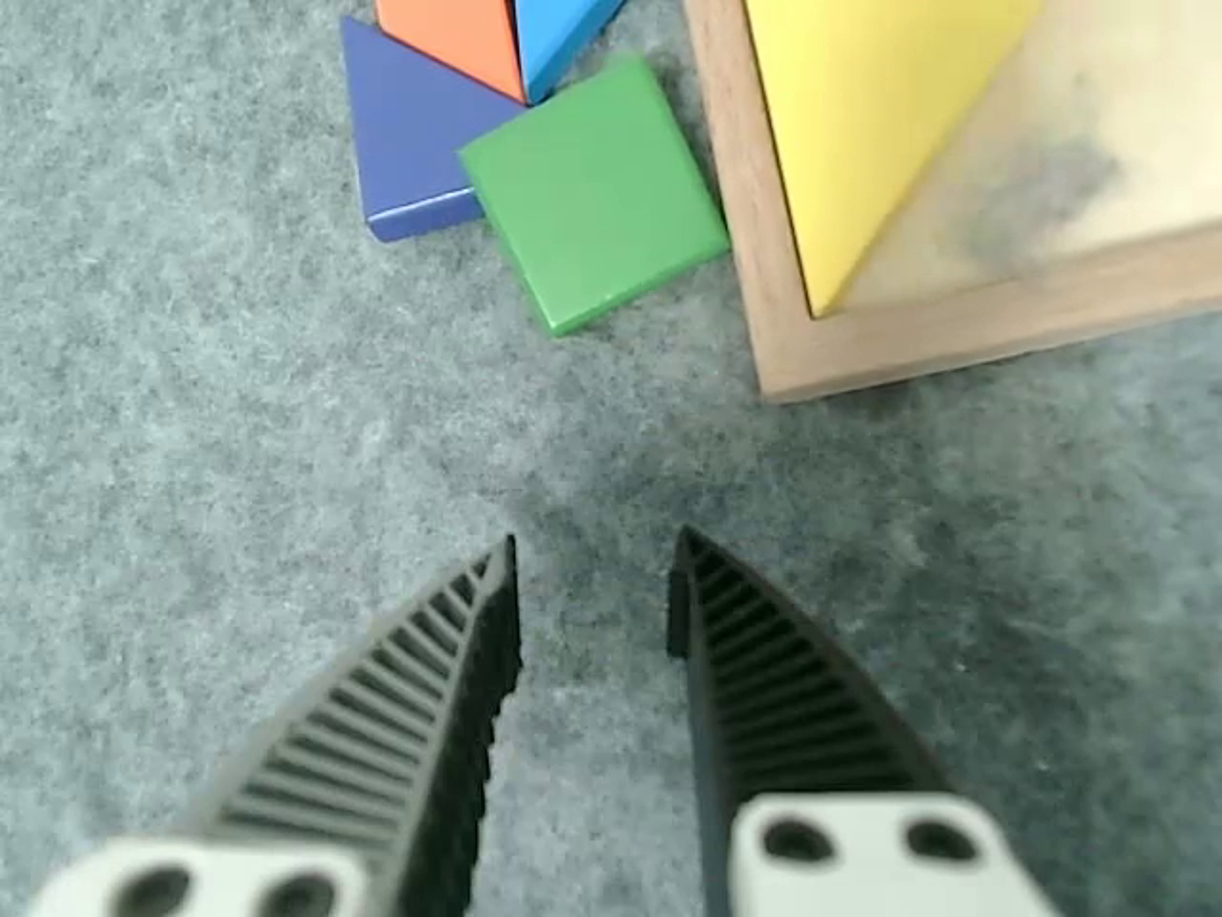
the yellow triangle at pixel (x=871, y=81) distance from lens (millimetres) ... 138
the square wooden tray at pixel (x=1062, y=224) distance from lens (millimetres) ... 130
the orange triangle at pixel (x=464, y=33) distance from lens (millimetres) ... 162
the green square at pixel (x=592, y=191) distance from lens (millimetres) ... 143
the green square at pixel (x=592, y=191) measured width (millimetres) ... 34
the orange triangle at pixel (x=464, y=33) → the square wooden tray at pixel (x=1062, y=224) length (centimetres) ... 10.9
